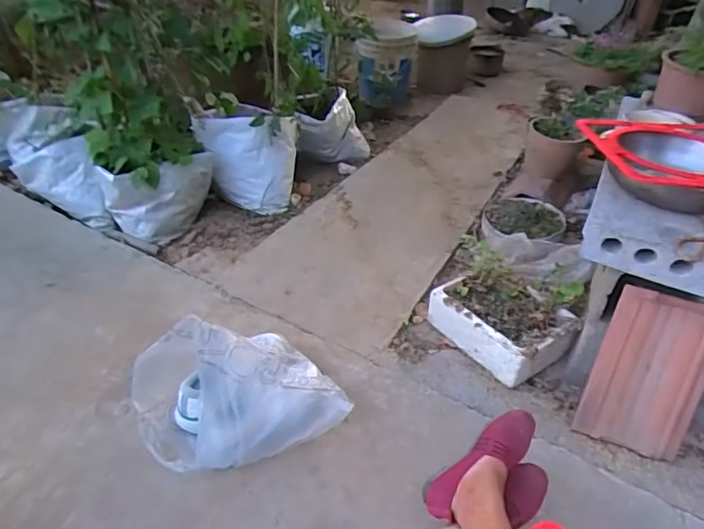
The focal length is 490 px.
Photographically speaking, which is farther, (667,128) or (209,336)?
(667,128)

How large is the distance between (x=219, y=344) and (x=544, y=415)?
29.51 inches

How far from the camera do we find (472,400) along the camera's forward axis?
1134 millimetres

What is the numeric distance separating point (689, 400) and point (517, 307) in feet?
1.325

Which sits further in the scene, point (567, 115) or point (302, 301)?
point (567, 115)

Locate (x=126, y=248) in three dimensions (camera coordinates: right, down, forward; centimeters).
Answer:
(-69.4, -5.1, 150.5)

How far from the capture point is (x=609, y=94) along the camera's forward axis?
2120 mm

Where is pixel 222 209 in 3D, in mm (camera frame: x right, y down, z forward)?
(-461, -197, 1742)

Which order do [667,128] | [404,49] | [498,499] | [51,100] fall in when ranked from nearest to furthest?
1. [498,499]
2. [667,128]
3. [51,100]
4. [404,49]

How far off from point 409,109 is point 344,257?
4.665ft

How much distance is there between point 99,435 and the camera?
0.992 m

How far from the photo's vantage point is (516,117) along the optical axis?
2591mm

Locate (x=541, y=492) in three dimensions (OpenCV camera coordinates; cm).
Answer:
(32.5, 39.0, 84.0)

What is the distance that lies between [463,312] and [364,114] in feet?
5.122

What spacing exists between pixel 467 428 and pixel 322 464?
0.319 m

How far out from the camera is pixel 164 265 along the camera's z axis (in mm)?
1448

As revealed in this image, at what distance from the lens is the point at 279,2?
1554mm

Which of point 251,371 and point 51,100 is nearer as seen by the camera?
point 251,371

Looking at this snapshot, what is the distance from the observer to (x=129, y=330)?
124.9 cm

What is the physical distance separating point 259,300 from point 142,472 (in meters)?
0.554

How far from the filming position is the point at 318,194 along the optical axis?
183.7 centimetres

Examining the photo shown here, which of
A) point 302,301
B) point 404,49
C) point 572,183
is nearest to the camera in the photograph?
point 302,301

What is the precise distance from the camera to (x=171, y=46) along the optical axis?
1.550 metres
